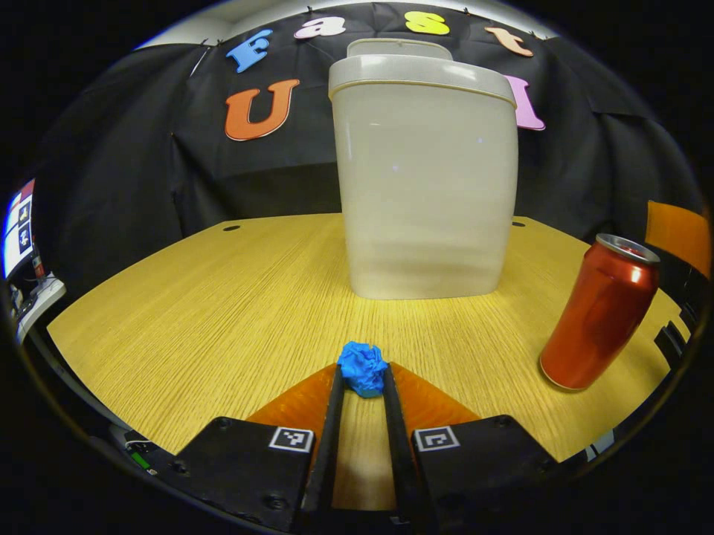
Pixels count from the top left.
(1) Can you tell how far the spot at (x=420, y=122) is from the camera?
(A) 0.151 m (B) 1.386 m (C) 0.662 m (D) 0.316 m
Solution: A
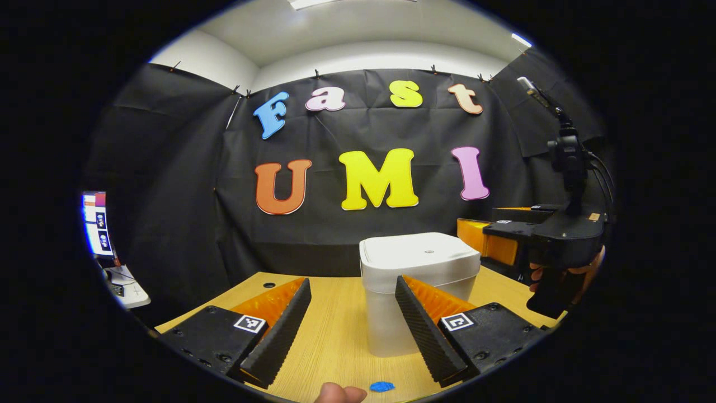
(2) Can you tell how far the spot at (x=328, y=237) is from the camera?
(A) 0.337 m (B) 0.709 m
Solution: B
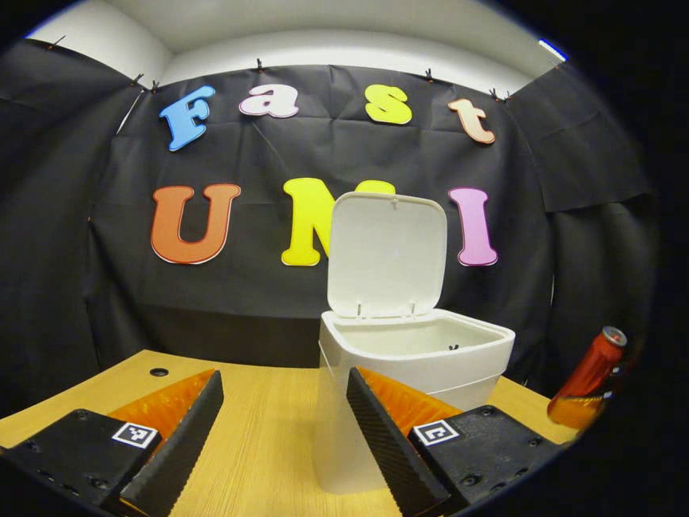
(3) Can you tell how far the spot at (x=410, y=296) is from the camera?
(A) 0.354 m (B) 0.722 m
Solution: A
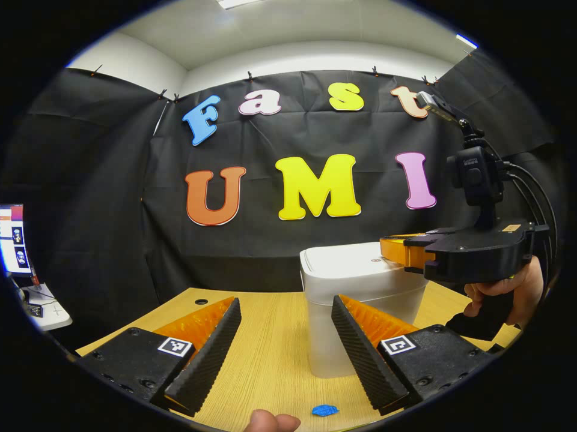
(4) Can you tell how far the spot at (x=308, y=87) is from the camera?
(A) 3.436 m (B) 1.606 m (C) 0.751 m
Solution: C
